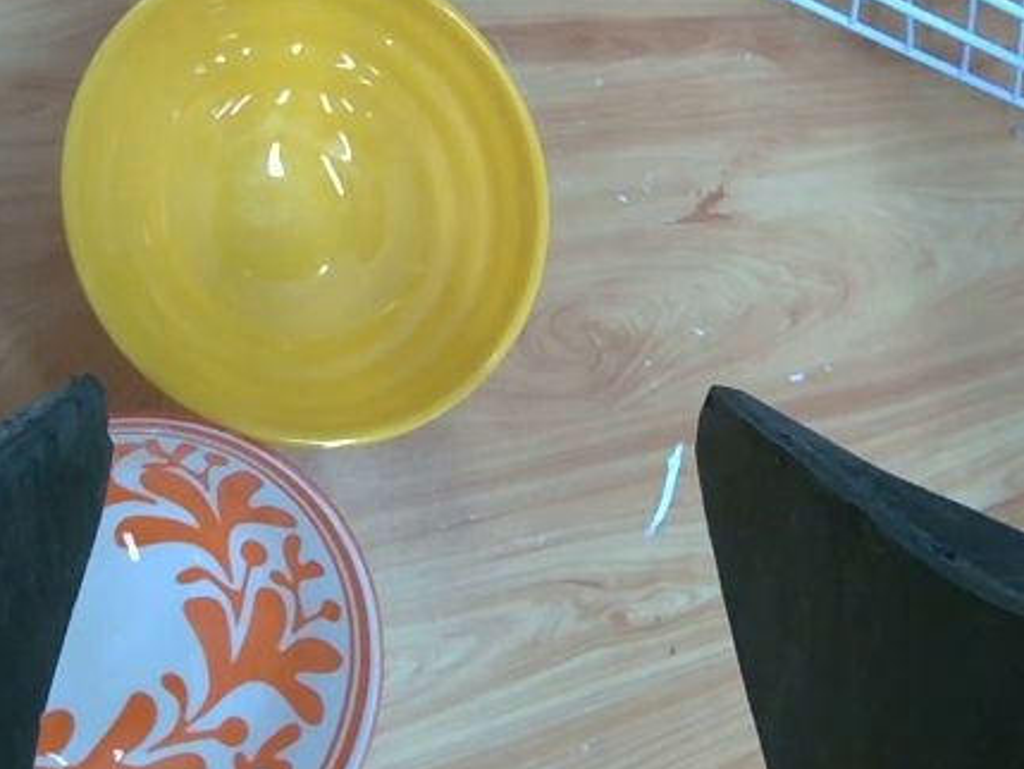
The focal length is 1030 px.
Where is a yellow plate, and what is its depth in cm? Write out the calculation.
Location: (306, 180)
Edge pixels: (63, 197), (547, 197)
Size in the image = 547 - 63 = 484 px
True size: about 12.5 cm
Depth = focal length * true size / size in the image = 1030 * 12.5 / 484 = 26.6 cm
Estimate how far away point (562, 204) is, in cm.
34.2
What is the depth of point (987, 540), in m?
0.092
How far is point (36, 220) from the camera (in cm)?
27.4
